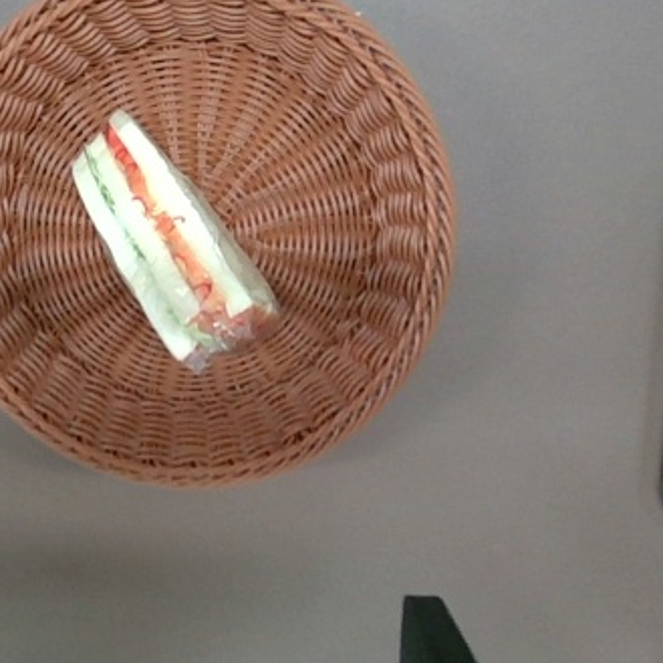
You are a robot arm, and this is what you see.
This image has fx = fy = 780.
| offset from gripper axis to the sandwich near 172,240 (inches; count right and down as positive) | [-0.7, -2.8] |
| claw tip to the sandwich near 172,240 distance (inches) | 9.8 |
